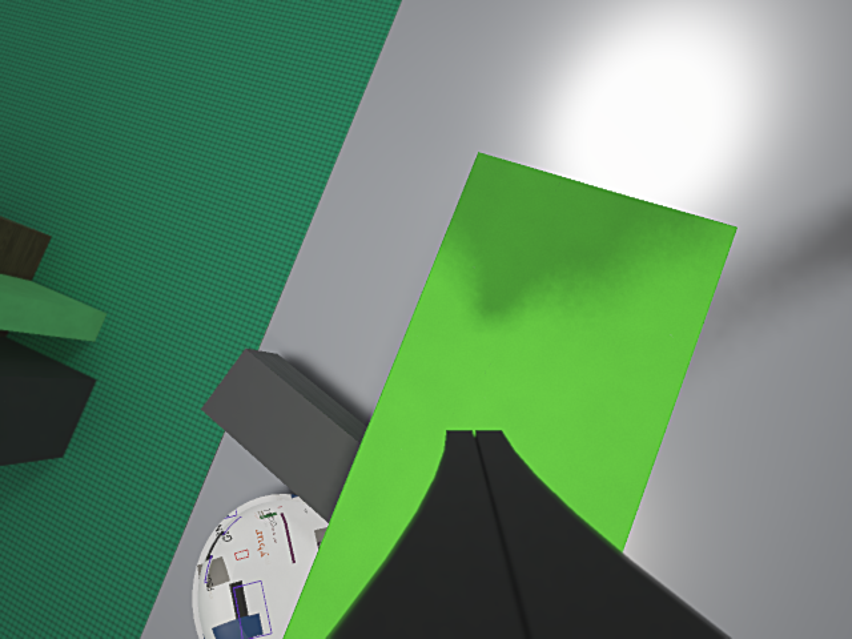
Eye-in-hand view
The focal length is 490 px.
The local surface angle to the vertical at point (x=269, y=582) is 90 deg.
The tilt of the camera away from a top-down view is 13 deg.
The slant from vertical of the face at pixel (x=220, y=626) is 60 deg.
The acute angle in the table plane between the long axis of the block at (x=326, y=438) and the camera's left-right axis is 37 deg.
